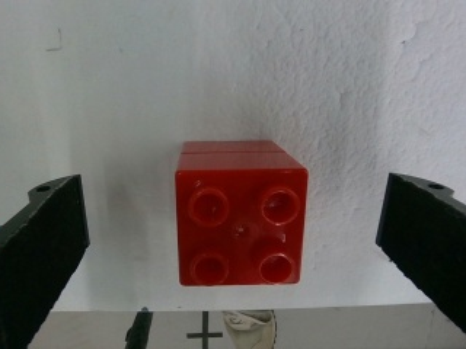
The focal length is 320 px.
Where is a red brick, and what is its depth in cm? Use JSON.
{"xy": [241, 214], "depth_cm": 7.6}
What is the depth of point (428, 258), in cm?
7.5
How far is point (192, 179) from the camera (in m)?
0.074
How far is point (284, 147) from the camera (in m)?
0.115
